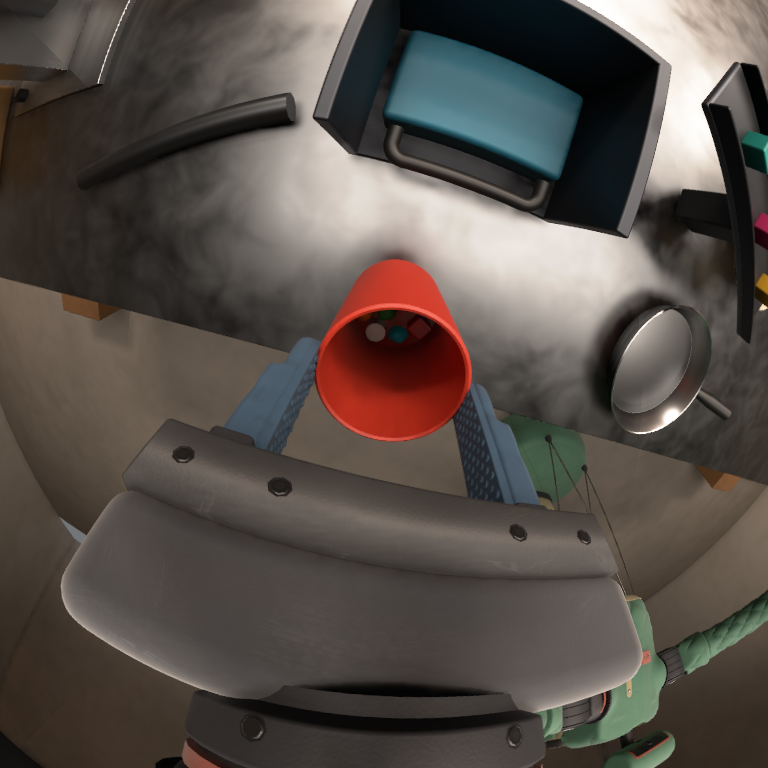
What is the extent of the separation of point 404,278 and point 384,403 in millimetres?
71

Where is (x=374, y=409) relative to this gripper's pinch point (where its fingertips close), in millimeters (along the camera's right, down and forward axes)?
(-8, 16, 26)

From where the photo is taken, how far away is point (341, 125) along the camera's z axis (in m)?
0.158

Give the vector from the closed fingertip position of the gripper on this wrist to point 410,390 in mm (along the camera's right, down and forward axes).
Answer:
(13, 6, 43)

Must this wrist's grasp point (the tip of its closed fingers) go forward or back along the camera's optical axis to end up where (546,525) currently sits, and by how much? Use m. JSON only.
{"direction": "back", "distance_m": 0.087}

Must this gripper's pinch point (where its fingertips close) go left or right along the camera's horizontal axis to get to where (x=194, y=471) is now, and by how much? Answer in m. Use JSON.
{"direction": "left", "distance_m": 0.039}

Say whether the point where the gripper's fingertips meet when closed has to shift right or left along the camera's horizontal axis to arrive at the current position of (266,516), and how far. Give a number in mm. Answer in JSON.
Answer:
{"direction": "left", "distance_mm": 23}

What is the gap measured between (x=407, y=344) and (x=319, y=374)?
12.3 centimetres

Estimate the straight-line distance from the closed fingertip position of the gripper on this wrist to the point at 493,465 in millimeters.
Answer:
67

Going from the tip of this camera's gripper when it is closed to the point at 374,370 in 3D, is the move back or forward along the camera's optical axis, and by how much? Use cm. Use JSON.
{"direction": "forward", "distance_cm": 6.3}

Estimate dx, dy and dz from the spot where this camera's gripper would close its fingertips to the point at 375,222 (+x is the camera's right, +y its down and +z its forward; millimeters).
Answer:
(-11, -146, 124)

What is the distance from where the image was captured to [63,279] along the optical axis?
0.300 meters

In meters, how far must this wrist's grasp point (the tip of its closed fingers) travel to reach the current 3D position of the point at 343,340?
0.063

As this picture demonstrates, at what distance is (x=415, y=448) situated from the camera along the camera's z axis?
4.997ft

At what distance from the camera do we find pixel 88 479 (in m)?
2.002

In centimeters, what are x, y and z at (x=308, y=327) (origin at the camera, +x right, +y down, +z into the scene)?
(-7.9, -5.9, 33.3)

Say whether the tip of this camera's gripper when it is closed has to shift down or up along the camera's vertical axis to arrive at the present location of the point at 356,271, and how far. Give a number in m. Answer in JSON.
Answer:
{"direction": "up", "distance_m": 0.106}

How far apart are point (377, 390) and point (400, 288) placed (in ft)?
0.226

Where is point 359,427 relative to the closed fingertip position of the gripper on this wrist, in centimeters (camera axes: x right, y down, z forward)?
(-1.5, 2.4, 0.8)

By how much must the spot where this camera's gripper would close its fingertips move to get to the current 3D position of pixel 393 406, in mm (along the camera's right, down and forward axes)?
(2, 15, 31)
